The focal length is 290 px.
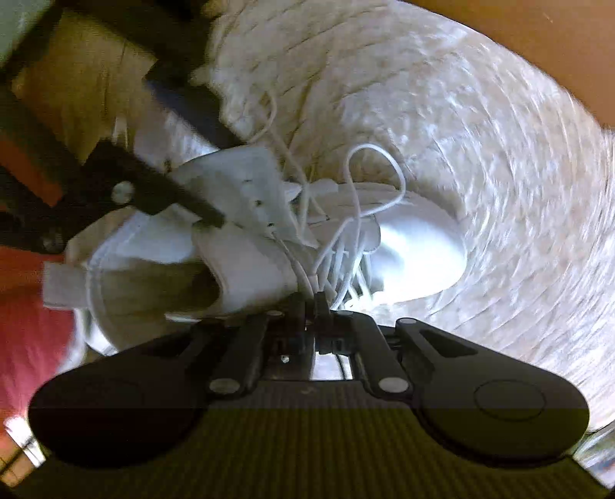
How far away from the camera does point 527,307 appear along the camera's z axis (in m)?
0.315

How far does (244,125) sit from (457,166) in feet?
0.741

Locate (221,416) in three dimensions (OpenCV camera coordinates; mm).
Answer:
(-18, 33, 47)

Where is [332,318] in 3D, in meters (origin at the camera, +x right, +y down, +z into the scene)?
(0.008, 0.027, 0.104)

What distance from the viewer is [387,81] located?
256mm

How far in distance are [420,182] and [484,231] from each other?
0.100 metres

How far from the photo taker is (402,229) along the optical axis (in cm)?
23.5

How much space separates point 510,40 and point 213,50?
1.195 ft

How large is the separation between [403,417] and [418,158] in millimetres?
272

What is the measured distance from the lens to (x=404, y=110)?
0.263 m

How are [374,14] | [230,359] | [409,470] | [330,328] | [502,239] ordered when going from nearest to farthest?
1. [409,470]
2. [230,359]
3. [330,328]
4. [374,14]
5. [502,239]

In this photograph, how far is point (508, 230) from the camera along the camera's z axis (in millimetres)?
288

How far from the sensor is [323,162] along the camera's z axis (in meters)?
0.274

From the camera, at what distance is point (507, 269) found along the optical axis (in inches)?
11.95

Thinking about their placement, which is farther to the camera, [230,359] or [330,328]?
[330,328]

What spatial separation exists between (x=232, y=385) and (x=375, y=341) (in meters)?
0.042

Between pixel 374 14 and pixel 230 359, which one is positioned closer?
pixel 230 359

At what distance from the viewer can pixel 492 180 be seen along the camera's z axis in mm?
273

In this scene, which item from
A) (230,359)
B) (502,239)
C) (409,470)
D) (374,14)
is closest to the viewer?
(409,470)

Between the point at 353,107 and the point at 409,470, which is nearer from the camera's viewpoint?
the point at 409,470

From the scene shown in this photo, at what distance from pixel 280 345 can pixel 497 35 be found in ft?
1.337

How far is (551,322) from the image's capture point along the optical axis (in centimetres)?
31.4

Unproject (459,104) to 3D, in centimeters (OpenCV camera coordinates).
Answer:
(16.3, -15.7, 25.6)
